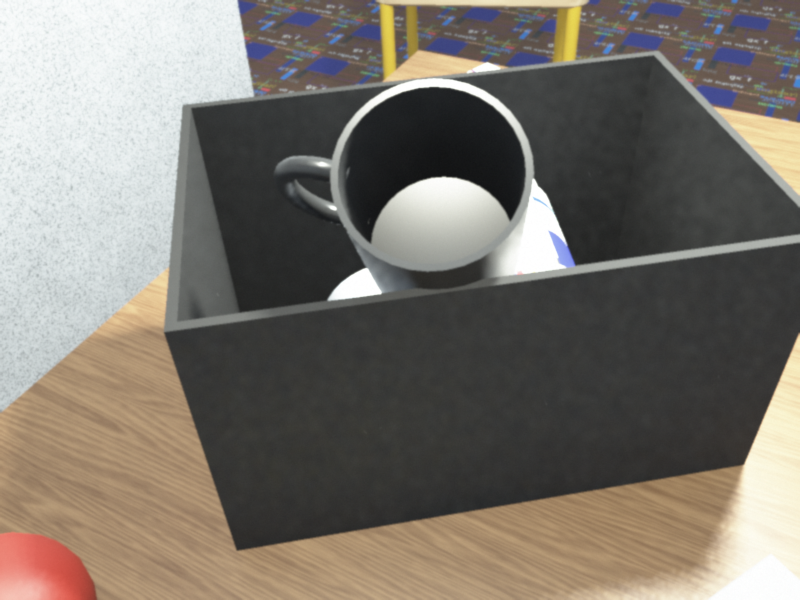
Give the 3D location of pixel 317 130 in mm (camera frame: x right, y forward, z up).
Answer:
(-52, 493, 106)

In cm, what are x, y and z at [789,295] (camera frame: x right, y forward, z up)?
(18.5, 37.4, 0.2)

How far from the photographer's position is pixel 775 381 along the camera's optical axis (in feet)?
1.370

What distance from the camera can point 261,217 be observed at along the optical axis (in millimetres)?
528

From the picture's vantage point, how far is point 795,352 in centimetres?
53.3

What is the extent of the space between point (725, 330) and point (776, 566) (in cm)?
11.3

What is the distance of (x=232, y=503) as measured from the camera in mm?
409

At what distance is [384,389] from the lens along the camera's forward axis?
370mm

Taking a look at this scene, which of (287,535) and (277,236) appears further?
(277,236)

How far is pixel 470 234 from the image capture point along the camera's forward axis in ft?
1.365

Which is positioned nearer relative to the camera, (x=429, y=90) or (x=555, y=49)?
(x=429, y=90)

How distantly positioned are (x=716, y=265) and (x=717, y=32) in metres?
2.408

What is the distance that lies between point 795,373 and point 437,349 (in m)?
0.293

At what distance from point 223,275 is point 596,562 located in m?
0.286

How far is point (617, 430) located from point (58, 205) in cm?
67.1

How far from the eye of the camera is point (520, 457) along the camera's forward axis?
16.71 inches

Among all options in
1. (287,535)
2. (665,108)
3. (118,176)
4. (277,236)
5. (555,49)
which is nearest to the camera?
(287,535)

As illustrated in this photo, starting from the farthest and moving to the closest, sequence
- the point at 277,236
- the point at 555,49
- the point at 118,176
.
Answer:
the point at 555,49
the point at 118,176
the point at 277,236

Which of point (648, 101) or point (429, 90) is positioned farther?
point (648, 101)

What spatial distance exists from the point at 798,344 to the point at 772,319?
0.594ft

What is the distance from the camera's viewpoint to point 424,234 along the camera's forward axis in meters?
0.419

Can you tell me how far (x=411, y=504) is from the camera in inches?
17.18

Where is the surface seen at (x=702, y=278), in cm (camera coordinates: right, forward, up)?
(13.7, 35.7, 1.0)
